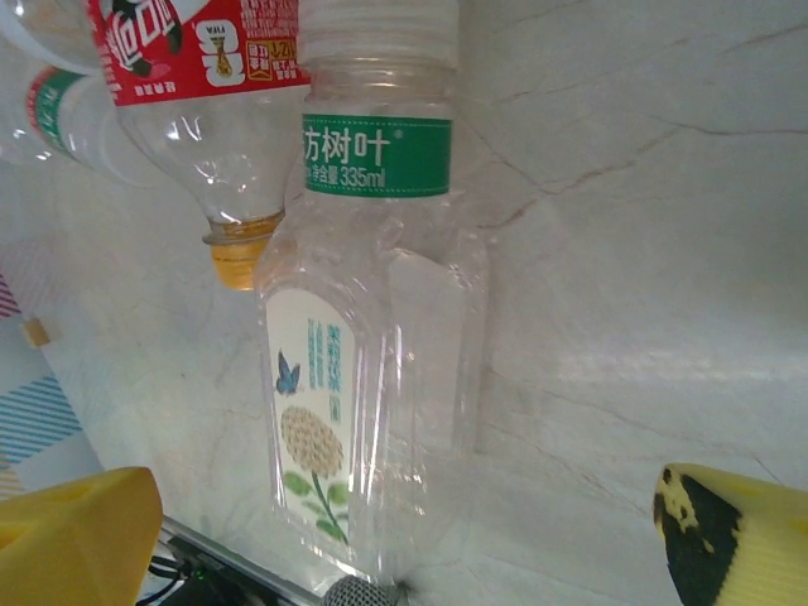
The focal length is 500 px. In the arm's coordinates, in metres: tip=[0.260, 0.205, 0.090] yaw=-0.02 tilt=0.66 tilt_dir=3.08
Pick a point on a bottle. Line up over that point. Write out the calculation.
Bottle: pixel (371, 274)
Going straight down, the gripper lands at: (565, 333)
Gap right in the picture: about -0.034 m
Gap up in the picture: about 0.026 m
Picture right, in the arm's axes = (cos(yaw), sin(yaw)) = (cos(-0.02), sin(-0.02)) = (1.000, -0.020)
Picture up, in the arm's axes = (-sin(yaw), cos(yaw)) = (0.020, 1.000)
Move = gap right * picture right + gap up * picture up = -0.034 * (1.000, -0.020) + 0.026 * (0.020, 1.000) = (-0.033, 0.027) m
Target = tip + move = (0.260, 0.205) + (-0.033, 0.027) = (0.227, 0.232) m
Distance to move = sqrt((-0.033)^2 + 0.027^2) = 0.043 m
Lined up to begin with (within 0.02 m)? 0.043 >= 0.02, so no
